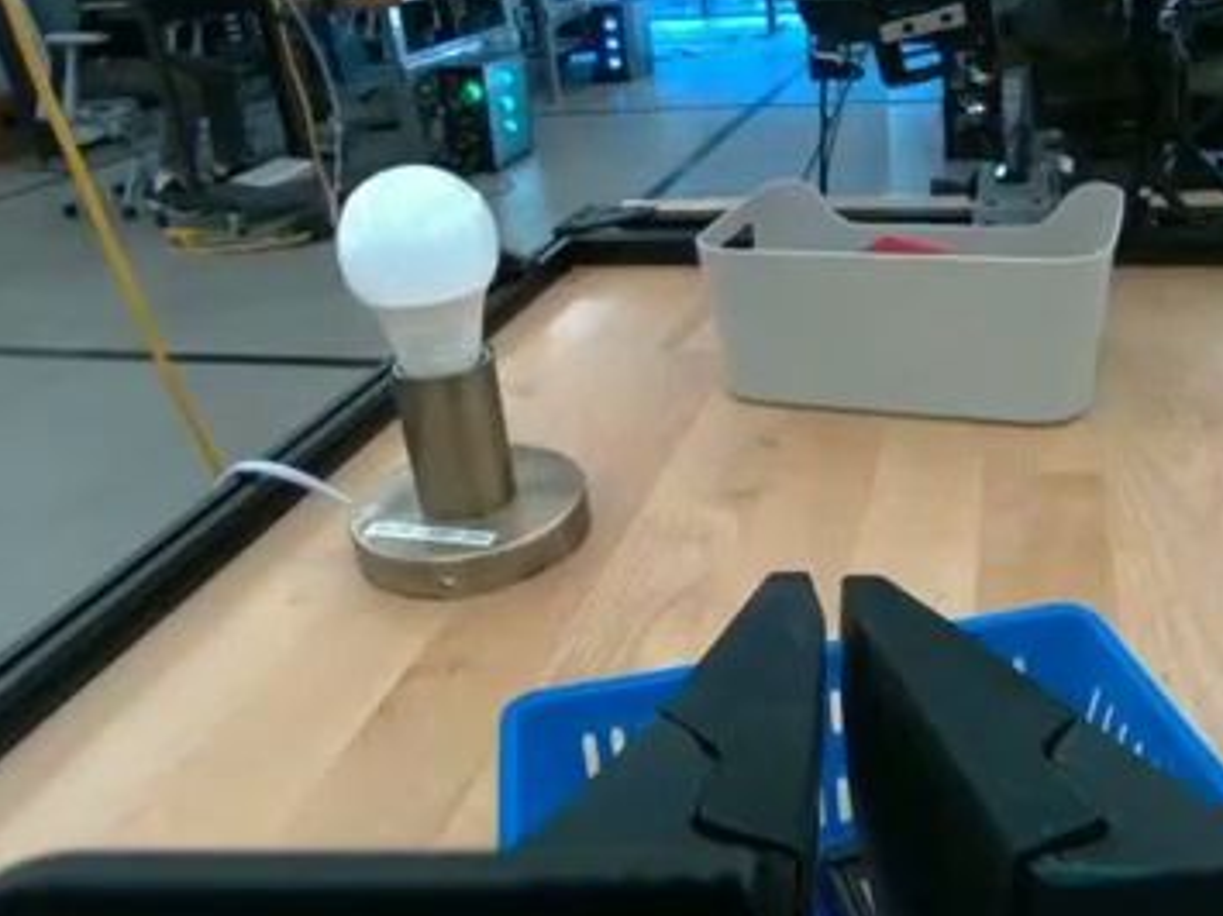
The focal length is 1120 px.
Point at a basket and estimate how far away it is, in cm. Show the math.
Pixel: (959, 332)
Edge pixels: (710, 300), (1103, 305)
Size in the image = √((1103 - 710)² + (305 - 300)²) = 393 px
True size ≈ 18.1 cm
Depth = focal length · true size / size in the image = 1120 · 18.1 / 393 = 51.6 cm
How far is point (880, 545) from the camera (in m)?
0.438
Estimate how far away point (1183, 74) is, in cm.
65.2
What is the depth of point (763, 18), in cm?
510.7
